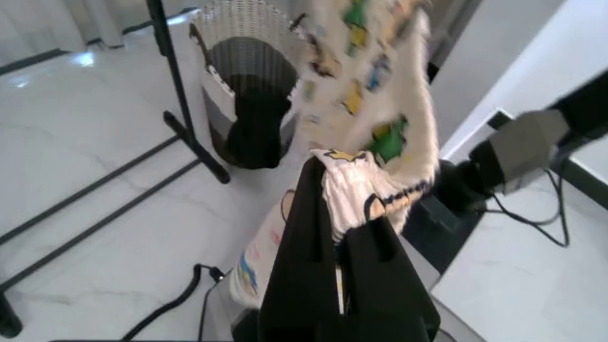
In camera coordinates, point <161, 214> has a depth of 1055 mm.
Point <40, 93> and point <125, 78> are 322 mm apart.
The z-distance from the camera to point <125, 78> is 1356 mm.
The estimated distance from point <528, 263> to point <148, 65> is 1782 mm.
From the viewpoint of this photo, point <593, 324> is 1109 mm away.
From the viewpoint, point <148, 65> is farther than point <528, 263> by approximately 254 mm.
The camera's distance to point <199, 173> comes out to 1160 mm.
From where the picture was taken, point <40, 93> is about 1250 mm away.
